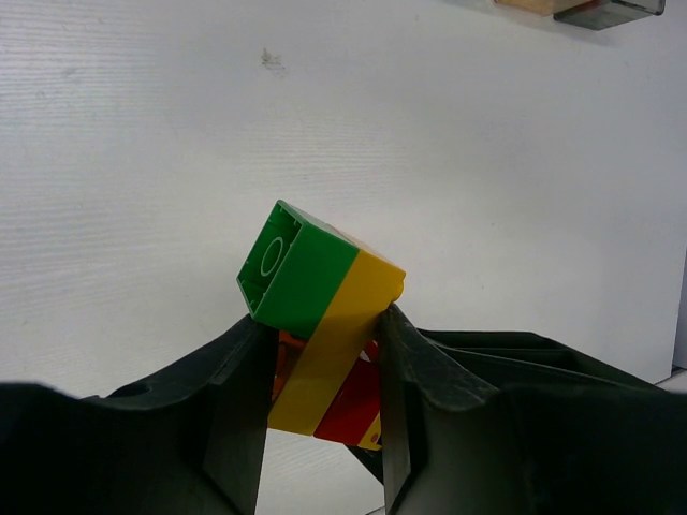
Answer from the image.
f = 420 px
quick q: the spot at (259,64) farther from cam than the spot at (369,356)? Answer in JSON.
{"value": true}

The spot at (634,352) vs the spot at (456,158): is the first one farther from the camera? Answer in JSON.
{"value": true}

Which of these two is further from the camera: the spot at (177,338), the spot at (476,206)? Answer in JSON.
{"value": "spot at (476,206)"}

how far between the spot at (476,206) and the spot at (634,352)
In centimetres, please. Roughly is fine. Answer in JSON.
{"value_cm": 40}

